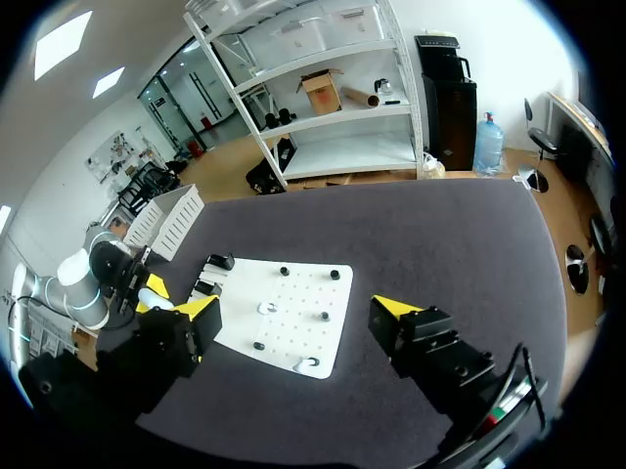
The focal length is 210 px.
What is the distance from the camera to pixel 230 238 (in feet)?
1.436

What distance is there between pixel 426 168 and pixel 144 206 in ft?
10.968

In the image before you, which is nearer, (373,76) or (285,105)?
(373,76)

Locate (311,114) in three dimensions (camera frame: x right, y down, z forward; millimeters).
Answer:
(75, -794, 1298)

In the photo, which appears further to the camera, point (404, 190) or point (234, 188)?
point (234, 188)

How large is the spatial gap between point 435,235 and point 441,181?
0.133 meters

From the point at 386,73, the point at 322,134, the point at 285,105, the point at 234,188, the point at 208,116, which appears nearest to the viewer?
the point at 386,73

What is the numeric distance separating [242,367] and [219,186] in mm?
2540

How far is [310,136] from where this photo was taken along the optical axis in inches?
73.35

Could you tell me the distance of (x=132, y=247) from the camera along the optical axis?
524mm

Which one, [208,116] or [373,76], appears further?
[208,116]

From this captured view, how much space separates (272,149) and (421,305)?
5.787 feet

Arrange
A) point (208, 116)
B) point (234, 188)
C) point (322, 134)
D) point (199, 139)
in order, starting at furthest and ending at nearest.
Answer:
point (199, 139) > point (208, 116) > point (234, 188) > point (322, 134)

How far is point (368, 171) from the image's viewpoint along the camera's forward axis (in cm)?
155.6

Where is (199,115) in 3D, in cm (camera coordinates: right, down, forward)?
(-206.6, -228.0, 338.5)

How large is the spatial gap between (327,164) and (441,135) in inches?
36.51

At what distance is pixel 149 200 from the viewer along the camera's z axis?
231.3 centimetres

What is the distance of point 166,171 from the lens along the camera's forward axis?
2.412 m

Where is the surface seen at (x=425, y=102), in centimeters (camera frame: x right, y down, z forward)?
(99.6, -100.4, 119.6)

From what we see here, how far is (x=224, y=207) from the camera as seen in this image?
542 mm

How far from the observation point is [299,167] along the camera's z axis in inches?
66.75

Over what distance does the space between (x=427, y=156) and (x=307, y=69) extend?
113.1 cm

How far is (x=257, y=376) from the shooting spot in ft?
0.738
